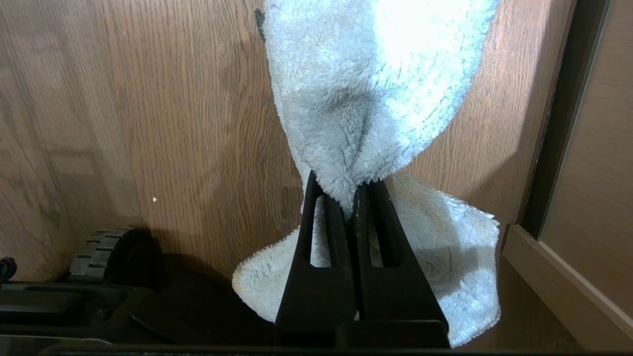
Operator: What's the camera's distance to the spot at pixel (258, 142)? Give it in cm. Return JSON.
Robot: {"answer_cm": 47.7}
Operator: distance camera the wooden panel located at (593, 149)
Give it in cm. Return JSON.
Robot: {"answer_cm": 36.9}
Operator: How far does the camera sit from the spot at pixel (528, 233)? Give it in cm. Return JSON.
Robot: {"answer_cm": 48.8}
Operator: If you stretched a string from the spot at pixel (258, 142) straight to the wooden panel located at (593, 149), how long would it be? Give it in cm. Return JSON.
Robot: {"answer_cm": 43.1}
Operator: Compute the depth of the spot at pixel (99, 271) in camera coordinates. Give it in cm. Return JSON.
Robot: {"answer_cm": 42.0}
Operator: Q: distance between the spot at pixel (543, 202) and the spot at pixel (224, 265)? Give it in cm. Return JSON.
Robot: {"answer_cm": 51.9}
